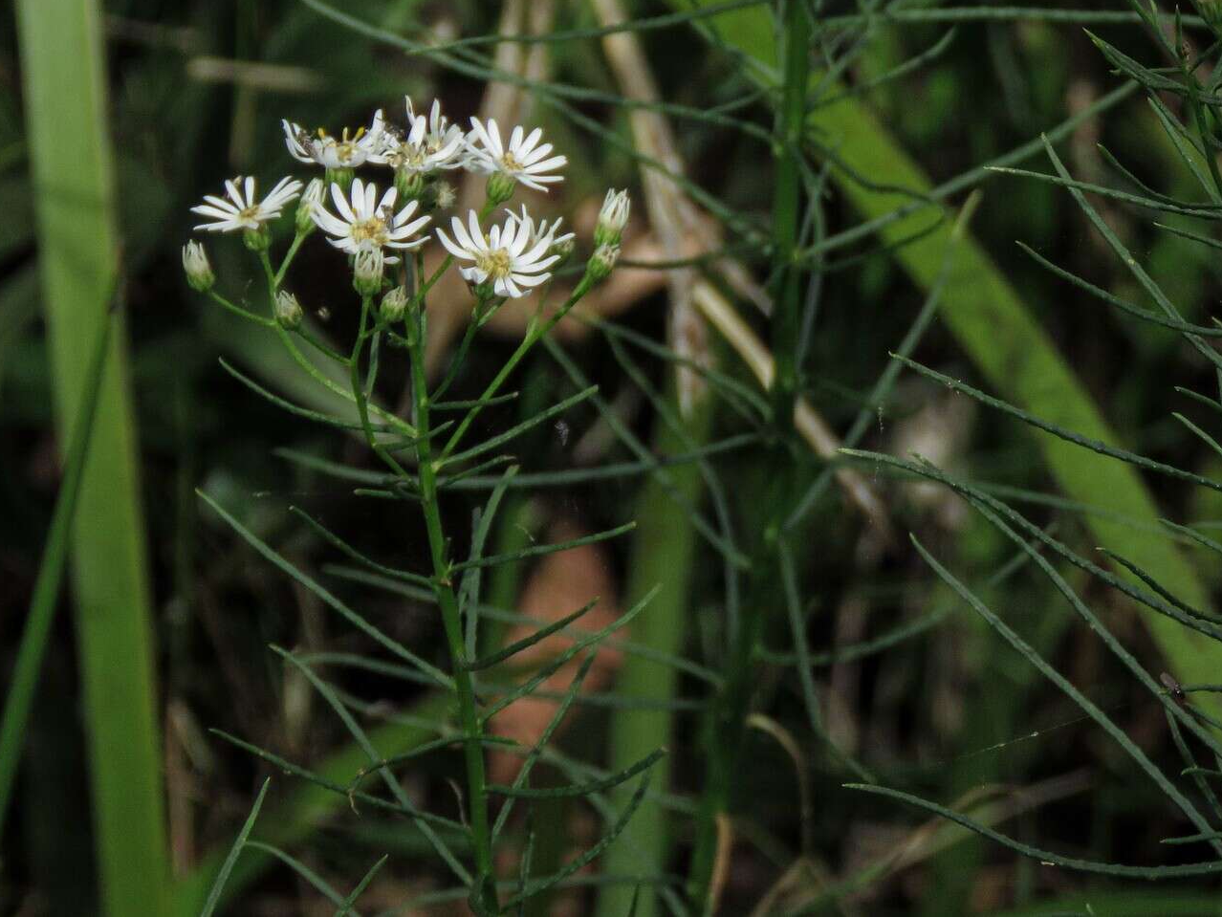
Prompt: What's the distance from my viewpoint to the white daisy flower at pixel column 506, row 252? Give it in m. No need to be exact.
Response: 0.36 m.

